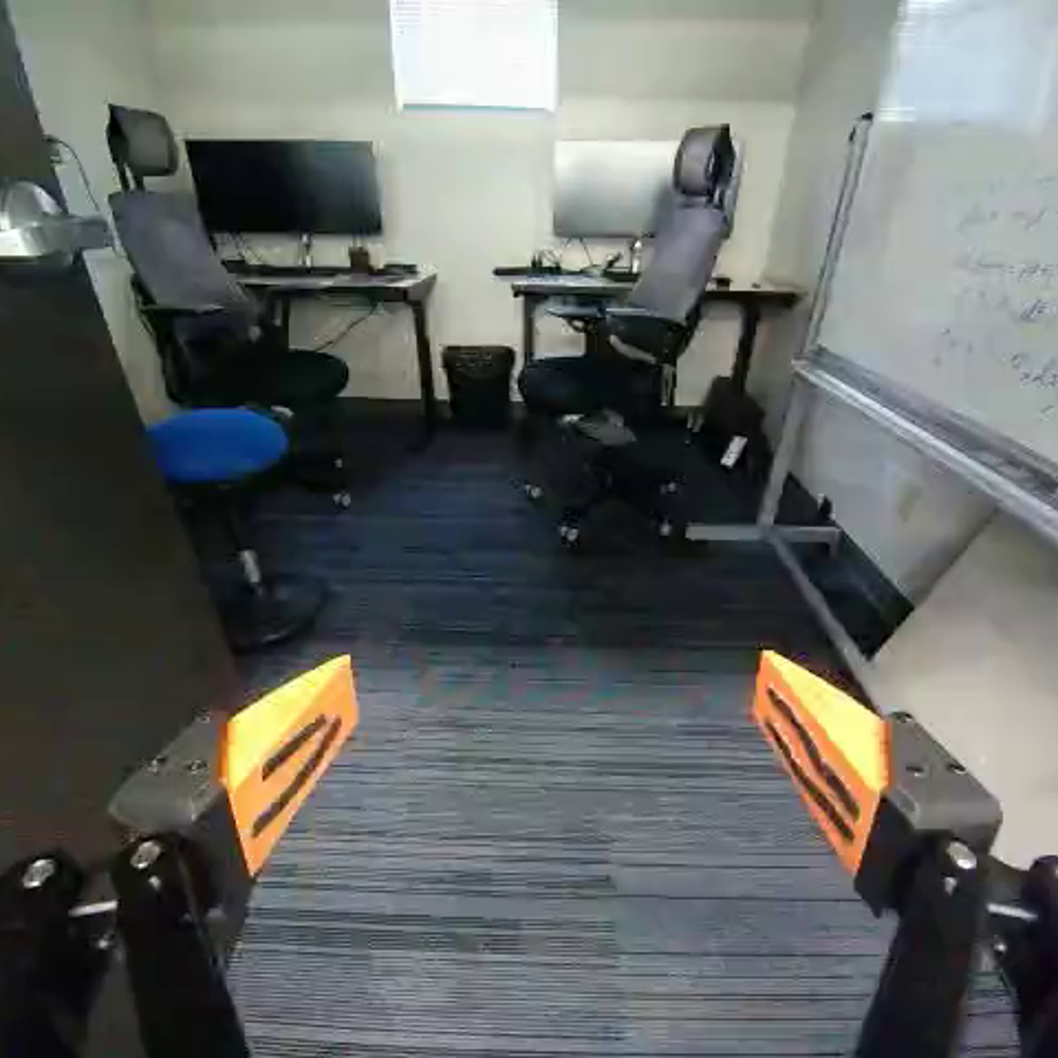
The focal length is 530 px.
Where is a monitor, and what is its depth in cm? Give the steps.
Location: (258, 186)
Edge pixels: (196, 186), (377, 188)
Size in the image = √((377 - 196)² + (188 - 186)²) = 181 px
Actual size ≈ 79.3 cm
Distance from the camera = focal length · actual size / size in the image = 530 · 79.3 / 181 = 232.2 cm
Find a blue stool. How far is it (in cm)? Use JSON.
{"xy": [214, 452], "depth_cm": 113.3}
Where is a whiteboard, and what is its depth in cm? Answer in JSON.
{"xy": [1034, 270], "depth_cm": 78.7}
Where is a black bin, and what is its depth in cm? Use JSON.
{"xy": [479, 369], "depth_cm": 268.3}
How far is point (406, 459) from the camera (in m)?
2.465
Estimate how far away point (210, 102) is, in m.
2.286
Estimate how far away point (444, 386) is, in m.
2.984
